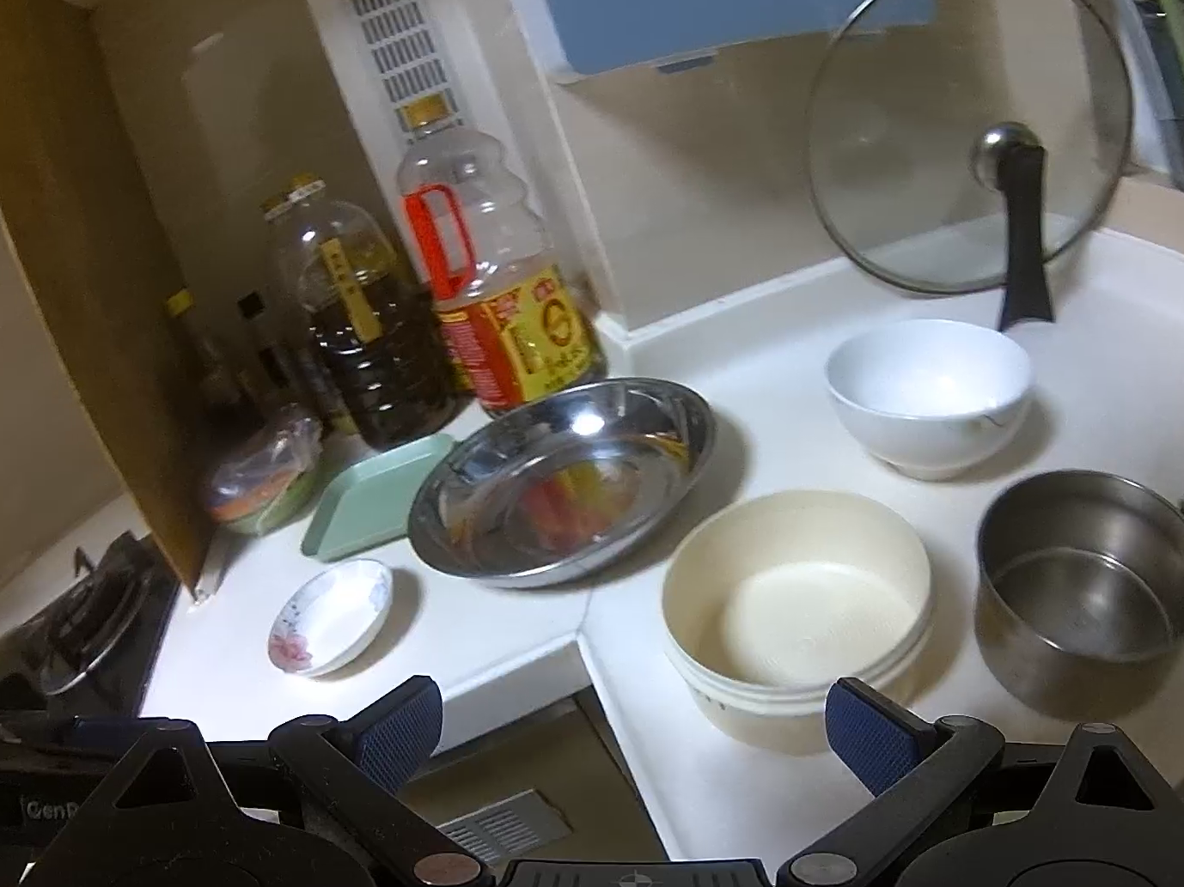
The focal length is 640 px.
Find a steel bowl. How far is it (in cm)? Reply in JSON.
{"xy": [557, 489], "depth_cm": 45.8}
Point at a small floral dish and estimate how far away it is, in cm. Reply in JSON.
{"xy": [327, 624], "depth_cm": 42.2}
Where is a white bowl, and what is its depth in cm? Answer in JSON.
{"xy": [934, 395], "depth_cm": 37.6}
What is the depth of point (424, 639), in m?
0.382
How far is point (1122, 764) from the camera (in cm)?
6.3
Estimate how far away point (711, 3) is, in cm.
30.7
